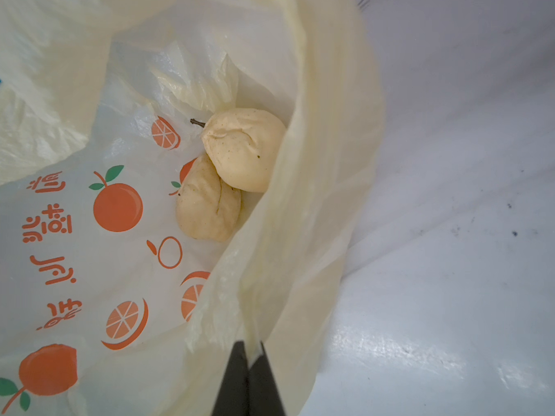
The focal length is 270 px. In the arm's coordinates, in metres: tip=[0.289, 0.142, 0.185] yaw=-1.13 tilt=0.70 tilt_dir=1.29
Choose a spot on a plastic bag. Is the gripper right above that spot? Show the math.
Plastic bag: pixel (55, 221)
Where the gripper would land: (353, 260)
Gap right in the image ≈ -0.209 m
Gap up in the image ≈ 0.031 m
Image right, in the arm's axes = (cos(yaw), sin(yaw)) = (cos(-1.13), sin(-1.13)) = (0.427, -0.904)
Image up, in the arm's axes = (-sin(yaw), cos(yaw)) = (0.904, 0.427)
Move = gap right × image right + gap up × image up = -0.209 × (0.427, -0.904) + 0.031 × (0.904, 0.427) = (-0.061, 0.202) m
New position = tip + move = (0.289, 0.142) + (-0.061, 0.202) = (0.228, 0.344) m
Length of the move = √((-0.061)² + 0.202²) = 0.211 m
Lined up (within 0.02 m)? 0.211 ≥ 0.02, so no
